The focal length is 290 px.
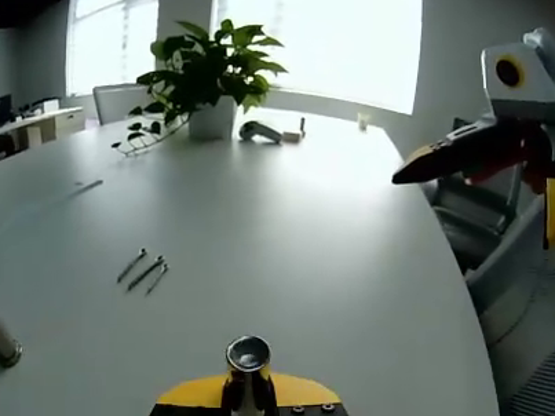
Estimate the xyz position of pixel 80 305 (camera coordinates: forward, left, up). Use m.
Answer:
(0.190, 0.160, -0.075)

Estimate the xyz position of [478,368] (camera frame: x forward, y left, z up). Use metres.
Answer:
(0.176, -0.176, -0.124)

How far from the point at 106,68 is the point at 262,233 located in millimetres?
3602

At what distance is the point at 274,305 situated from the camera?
0.749ft

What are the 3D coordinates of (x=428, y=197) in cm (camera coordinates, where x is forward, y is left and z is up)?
(116.7, -66.5, 6.4)

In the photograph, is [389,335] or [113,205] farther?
[113,205]

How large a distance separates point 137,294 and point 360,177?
0.511 metres

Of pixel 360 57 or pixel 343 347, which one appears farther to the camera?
pixel 360 57

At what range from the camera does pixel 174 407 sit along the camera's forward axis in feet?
0.231

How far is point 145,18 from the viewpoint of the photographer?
8.053 ft

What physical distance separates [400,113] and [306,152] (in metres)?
1.749

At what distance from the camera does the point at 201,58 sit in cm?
71.1

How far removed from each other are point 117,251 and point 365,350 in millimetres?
251

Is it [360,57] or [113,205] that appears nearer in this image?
[113,205]

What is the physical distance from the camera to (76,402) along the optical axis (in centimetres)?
11.5

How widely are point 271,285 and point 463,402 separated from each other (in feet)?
0.629

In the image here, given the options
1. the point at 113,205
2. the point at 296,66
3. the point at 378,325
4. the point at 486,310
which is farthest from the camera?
the point at 296,66

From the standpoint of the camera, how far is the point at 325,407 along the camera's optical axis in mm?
74

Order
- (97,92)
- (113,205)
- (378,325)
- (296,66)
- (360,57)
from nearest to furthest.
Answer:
1. (378,325)
2. (113,205)
3. (97,92)
4. (360,57)
5. (296,66)

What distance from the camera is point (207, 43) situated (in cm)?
70.9

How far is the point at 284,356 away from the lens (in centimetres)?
18.1

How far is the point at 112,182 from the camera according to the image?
44.2 cm

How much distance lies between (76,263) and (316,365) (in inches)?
9.48
